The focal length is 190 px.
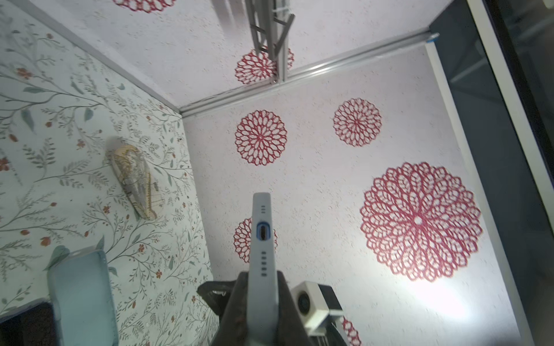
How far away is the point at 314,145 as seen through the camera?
28.53 inches

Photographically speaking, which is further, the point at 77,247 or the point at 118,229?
the point at 118,229

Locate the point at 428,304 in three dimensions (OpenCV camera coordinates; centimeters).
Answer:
(55.2, 41.5, 64.8)

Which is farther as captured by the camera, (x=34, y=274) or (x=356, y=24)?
(x=356, y=24)

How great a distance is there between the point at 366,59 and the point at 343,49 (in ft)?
0.354

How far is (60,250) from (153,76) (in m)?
0.454

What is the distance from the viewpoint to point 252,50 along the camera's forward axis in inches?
22.13

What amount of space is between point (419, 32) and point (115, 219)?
989 mm

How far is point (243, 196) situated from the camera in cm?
75.0

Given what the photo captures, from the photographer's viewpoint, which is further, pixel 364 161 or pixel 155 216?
pixel 364 161

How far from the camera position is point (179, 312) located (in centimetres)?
45.6

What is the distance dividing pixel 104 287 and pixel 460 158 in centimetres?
100.4

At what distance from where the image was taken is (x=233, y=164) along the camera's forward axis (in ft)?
2.499

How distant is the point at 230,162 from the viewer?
764 mm

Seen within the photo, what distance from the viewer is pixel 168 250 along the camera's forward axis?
46.7 centimetres

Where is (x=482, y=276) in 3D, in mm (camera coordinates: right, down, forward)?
(714, 318, 631)

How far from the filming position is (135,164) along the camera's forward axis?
1.269ft

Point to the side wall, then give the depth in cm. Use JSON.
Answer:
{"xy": [434, 302], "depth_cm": 64.6}
